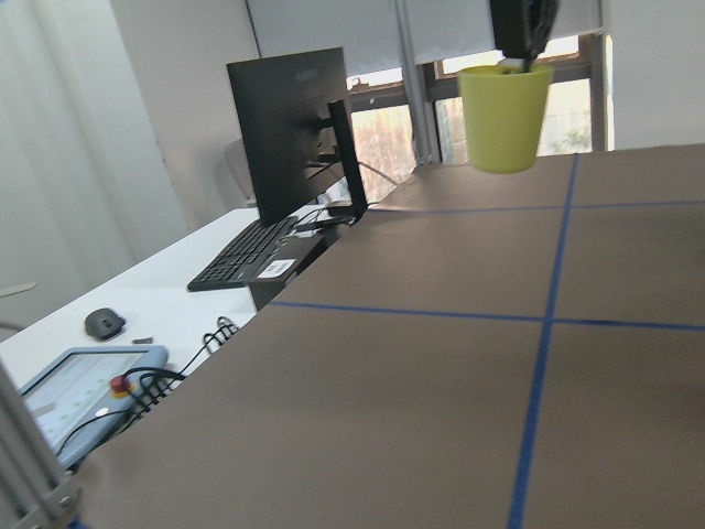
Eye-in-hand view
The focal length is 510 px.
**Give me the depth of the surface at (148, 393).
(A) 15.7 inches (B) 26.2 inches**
B

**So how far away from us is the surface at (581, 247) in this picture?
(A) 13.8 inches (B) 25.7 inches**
B

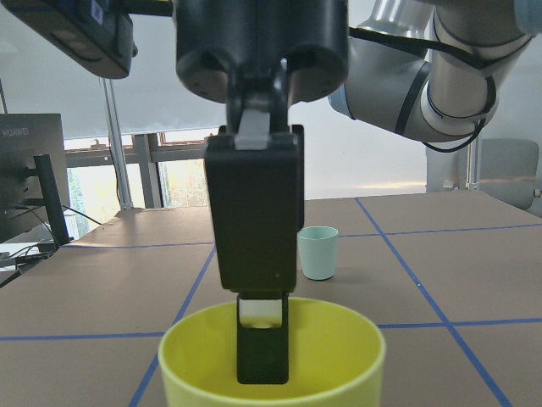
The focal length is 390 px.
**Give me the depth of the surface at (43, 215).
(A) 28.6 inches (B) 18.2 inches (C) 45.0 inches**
C

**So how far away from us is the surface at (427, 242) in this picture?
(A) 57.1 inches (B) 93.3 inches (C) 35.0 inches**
C

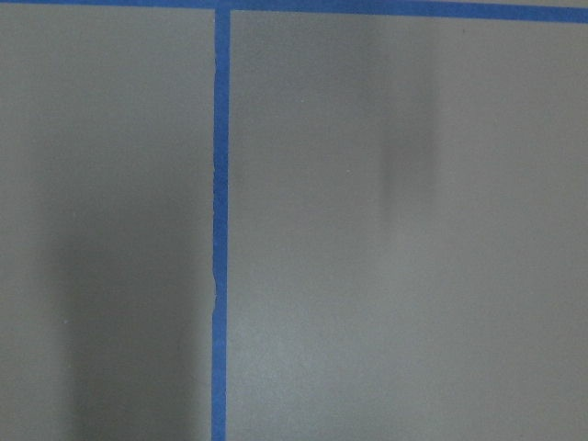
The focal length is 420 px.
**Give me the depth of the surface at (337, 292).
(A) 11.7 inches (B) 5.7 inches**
A

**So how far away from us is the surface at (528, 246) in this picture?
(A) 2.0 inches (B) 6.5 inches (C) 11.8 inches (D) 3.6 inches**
C

